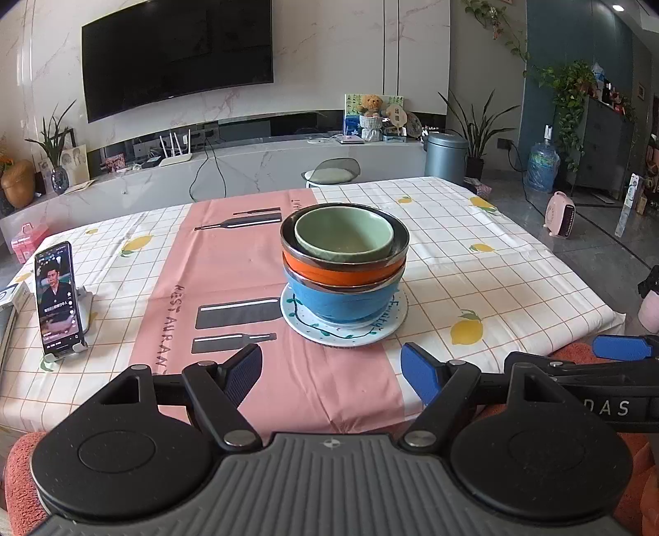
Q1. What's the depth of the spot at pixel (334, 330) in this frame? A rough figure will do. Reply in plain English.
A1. The camera is 0.31 m from the spot at pixel (334, 330).

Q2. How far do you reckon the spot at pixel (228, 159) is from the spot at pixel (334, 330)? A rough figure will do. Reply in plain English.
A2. Around 1.46 m.

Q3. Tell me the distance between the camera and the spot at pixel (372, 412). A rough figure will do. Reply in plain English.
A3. Close to 0.26 m.

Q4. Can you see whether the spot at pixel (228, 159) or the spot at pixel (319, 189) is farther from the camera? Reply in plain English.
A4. The more distant is the spot at pixel (228, 159).

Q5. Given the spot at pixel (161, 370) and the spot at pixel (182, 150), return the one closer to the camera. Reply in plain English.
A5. That's the spot at pixel (161, 370).

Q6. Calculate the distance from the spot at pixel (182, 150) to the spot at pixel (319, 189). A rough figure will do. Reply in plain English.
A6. Around 1.31 m, point to point.

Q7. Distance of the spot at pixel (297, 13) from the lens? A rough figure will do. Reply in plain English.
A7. Depth: 1.28 m.

